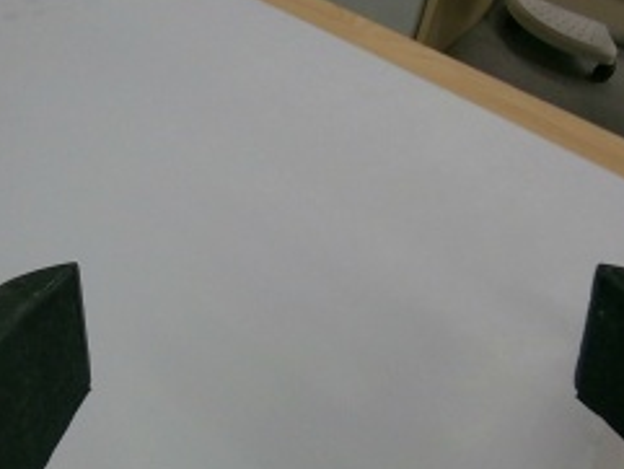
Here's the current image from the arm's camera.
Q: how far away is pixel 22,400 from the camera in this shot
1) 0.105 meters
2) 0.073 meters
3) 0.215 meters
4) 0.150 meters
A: 2)
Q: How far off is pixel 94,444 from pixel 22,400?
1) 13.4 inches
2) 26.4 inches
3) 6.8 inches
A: 3)
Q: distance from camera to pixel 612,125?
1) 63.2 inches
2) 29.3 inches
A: 1)
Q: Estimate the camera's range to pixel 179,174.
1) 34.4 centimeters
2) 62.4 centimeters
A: 1)
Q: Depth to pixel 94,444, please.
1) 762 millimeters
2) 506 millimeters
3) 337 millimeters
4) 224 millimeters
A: 4)
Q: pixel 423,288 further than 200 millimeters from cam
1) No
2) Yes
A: 2)
